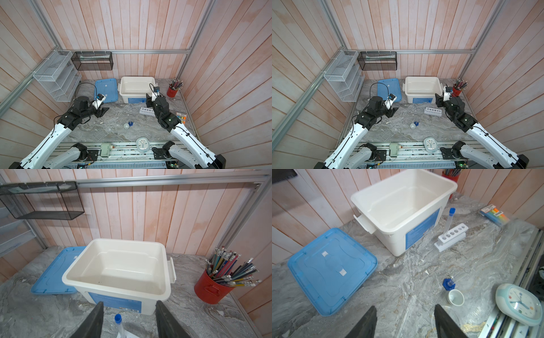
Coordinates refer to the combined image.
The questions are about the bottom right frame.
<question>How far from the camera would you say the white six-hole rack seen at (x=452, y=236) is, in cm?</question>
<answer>38.7 cm.</answer>
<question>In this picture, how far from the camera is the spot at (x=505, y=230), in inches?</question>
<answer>17.8 in.</answer>
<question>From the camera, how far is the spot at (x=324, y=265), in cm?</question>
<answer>39.4 cm.</answer>
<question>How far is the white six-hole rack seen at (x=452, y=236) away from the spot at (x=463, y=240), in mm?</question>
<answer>89 mm.</answer>
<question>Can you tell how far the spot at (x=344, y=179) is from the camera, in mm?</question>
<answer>420 mm.</answer>
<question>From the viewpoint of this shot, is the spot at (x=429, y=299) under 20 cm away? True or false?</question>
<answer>False.</answer>
